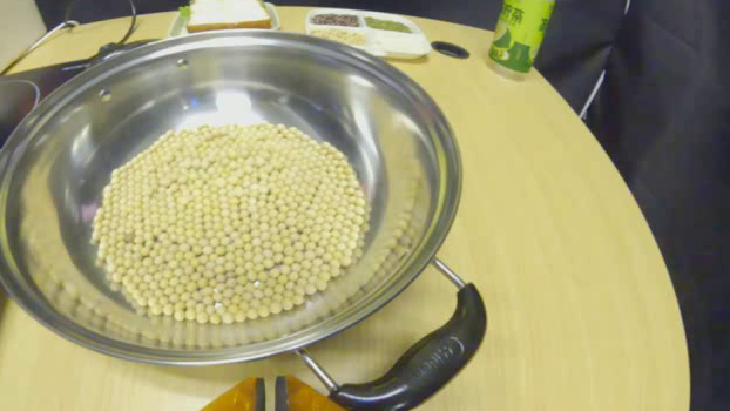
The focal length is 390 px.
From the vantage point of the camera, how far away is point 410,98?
0.234 metres

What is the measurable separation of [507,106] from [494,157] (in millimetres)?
120

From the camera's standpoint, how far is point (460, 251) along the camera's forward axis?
0.252 m

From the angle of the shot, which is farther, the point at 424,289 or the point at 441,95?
the point at 441,95

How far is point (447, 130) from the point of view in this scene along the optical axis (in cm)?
20.8

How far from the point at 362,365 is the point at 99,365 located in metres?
0.151

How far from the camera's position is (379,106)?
249 mm

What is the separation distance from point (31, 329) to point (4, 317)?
28 mm

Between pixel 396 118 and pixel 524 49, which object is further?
pixel 524 49

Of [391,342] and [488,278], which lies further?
[488,278]

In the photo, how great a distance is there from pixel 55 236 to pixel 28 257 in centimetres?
3.1

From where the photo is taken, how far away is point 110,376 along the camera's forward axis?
0.153 metres

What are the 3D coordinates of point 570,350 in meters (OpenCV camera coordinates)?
(0.152, 0.105, 0.216)

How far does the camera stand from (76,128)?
8.05 inches

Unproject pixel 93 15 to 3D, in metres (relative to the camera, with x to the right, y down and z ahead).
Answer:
(-0.516, -0.477, 0.539)

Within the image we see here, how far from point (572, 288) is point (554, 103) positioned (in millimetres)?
308

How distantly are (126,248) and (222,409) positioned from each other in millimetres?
140

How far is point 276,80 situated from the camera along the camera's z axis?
10.60 inches

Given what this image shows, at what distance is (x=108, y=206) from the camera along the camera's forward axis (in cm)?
20.7

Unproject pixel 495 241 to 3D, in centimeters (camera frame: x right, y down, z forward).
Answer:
(9.7, 2.7, 26.5)

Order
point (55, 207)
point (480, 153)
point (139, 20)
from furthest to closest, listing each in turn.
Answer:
point (139, 20), point (480, 153), point (55, 207)

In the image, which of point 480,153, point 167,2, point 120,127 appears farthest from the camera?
point 167,2

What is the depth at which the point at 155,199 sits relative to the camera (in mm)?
217
